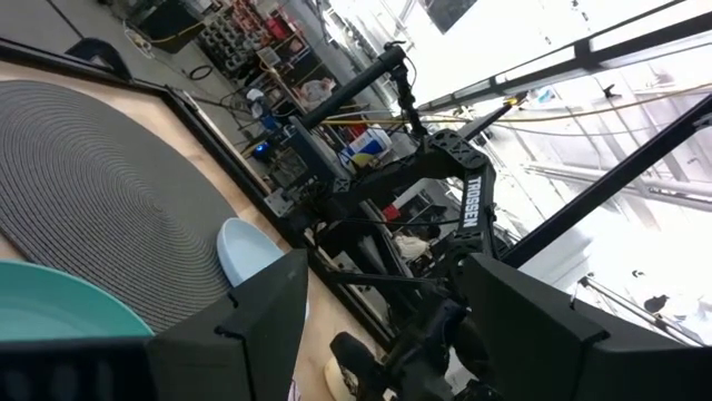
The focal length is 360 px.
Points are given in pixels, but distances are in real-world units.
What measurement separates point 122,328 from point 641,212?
4453 mm

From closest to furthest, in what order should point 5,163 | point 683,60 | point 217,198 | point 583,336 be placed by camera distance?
1. point 583,336
2. point 5,163
3. point 217,198
4. point 683,60

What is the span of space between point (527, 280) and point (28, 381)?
89 mm

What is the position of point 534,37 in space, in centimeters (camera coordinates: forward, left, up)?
(325.9, -160.1, 152.5)

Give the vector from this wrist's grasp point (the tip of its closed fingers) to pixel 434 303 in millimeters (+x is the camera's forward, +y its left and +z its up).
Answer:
(334, -83, -103)

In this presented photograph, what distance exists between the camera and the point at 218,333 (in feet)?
0.19

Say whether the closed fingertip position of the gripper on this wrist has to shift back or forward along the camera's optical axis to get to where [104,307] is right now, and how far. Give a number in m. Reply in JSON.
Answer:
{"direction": "forward", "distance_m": 0.144}

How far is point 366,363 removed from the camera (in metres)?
0.42

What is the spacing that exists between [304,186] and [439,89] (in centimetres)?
446.5

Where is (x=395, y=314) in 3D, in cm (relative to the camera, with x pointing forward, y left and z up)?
(92.8, -9.4, -28.3)

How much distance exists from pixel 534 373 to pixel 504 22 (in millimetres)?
4085

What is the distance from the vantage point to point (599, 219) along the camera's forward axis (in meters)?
3.75

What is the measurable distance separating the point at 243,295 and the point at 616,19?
337.8cm

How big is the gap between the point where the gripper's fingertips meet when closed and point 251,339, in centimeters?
5.7

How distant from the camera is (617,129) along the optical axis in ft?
10.91

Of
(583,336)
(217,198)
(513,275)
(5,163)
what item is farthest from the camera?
(217,198)

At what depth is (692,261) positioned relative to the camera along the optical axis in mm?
3154

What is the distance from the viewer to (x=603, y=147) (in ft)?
11.56

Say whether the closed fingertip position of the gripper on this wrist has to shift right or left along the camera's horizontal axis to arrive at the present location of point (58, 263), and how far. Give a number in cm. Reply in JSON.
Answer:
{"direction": "left", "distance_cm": 23.0}

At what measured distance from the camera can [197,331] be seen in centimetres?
5.9

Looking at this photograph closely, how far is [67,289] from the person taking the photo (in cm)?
24.0

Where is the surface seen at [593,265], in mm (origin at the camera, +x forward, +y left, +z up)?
(3728, -2446, -636)

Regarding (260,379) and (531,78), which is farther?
(531,78)

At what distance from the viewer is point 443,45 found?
4.39m

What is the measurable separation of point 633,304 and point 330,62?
4.33 m

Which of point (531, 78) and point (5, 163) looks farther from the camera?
point (531, 78)

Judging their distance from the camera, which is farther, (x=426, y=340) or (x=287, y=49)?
(x=287, y=49)
